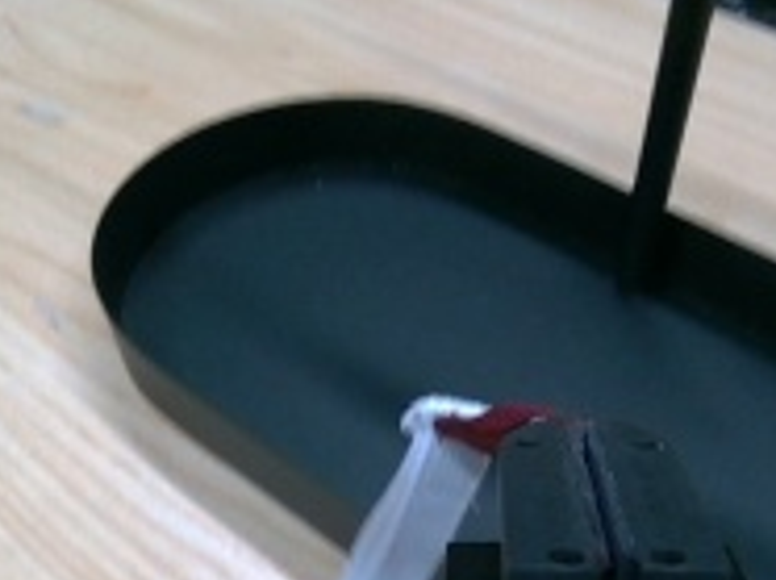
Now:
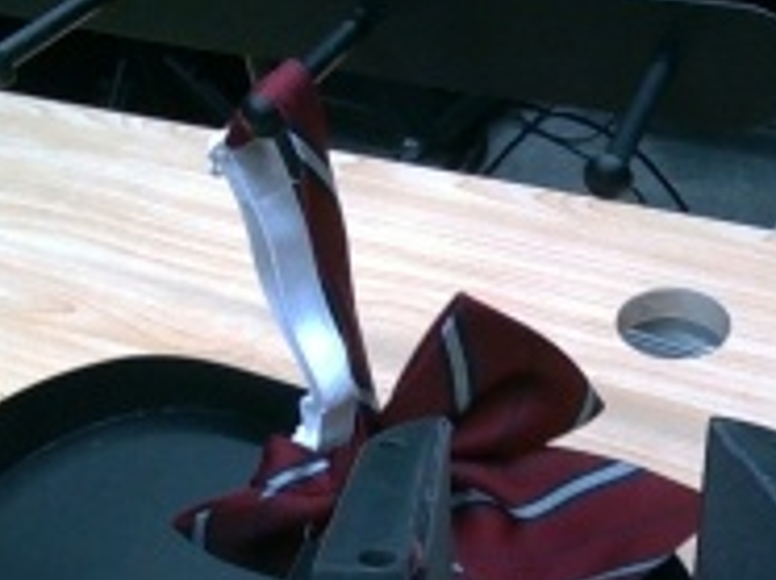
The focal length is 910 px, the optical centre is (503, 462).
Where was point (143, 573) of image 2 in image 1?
[372, 319]
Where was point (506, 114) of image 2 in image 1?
hidden
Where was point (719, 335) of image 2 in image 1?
out of view
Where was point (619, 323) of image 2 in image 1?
out of view
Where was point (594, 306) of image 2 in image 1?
out of view
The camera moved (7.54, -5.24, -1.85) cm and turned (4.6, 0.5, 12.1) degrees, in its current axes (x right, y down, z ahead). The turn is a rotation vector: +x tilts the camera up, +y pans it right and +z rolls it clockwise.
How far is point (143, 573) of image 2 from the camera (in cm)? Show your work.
Same point in image 1: (372, 319)
Lens distortion: small
Without the rotation = (372, 319) rotated by (-4.6, -0.5, -12.1) degrees = (346, 424)
Disparity in x = 346 - 143 = 203 px
Pixels from centre = 346 - 503 = -157 px
Depth = (focal length * move right - pixels from centre * move ahead) / disparity = (910 * 7.54 - (-157) * (-1.85)) / 203 = (6861.4 - 290.45) / 203 = 6570.95 / 203 = 32.4 cm
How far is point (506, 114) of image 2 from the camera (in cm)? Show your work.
Same point in image 1: hidden, so can't triangulate
Depth by eye ≈ 178.7 cm
